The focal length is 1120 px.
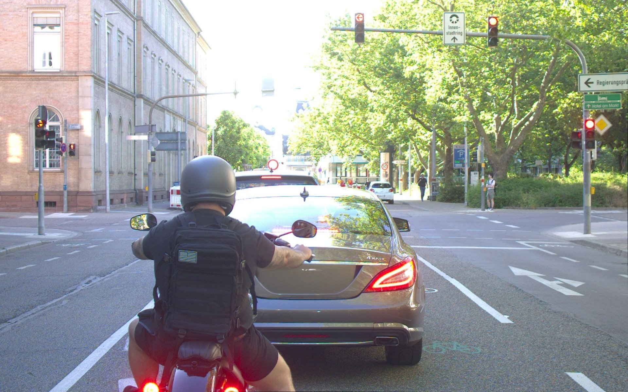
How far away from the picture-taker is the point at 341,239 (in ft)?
27.1

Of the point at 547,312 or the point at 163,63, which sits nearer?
the point at 547,312

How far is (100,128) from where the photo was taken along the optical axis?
158 ft

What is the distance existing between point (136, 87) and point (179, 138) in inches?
299

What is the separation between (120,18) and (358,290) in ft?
154

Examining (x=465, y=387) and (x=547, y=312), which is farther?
(x=547, y=312)

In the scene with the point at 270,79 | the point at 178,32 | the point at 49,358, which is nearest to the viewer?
the point at 49,358

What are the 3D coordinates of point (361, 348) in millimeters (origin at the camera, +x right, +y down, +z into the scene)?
(357, 1106, 7984)

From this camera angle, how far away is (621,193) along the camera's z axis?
51941 mm

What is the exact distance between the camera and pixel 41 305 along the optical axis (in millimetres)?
13699

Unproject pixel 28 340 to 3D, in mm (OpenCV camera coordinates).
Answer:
(-2718, 1412, 10745)

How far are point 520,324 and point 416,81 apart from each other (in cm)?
6029

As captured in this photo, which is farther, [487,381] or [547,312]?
[547,312]

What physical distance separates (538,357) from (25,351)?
452 centimetres

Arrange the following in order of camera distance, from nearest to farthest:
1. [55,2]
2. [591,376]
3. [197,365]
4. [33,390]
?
1. [197,365]
2. [33,390]
3. [591,376]
4. [55,2]

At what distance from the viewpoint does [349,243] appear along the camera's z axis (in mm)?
8094

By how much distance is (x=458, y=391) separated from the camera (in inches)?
316

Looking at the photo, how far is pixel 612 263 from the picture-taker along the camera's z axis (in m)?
21.1

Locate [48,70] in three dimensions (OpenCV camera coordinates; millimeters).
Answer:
(-11364, -5213, 48321)

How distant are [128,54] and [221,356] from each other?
51779mm

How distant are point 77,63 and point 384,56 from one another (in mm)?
30974

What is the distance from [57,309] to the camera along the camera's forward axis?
13.4 metres

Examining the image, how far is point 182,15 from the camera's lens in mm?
75818
